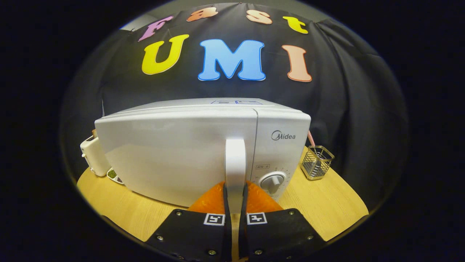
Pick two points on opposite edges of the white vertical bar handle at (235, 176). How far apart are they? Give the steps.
Physical size ≈ 1.9 cm
Edge pixels: (225, 176), (245, 176)
Apparent size = 245 − 225 = 20 px
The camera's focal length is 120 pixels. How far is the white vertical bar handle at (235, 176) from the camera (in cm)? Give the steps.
Depth = focal length × physical size / apparent size = 120 × 1.9 / 20 = 11.4 cm
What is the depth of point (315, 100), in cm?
54.6
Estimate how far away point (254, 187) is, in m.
0.118
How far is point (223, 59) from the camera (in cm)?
46.3
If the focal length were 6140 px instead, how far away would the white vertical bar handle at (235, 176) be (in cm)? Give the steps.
Depth = focal length × physical size / apparent size = 6140 × 1.9 / 20 = 583.3 cm
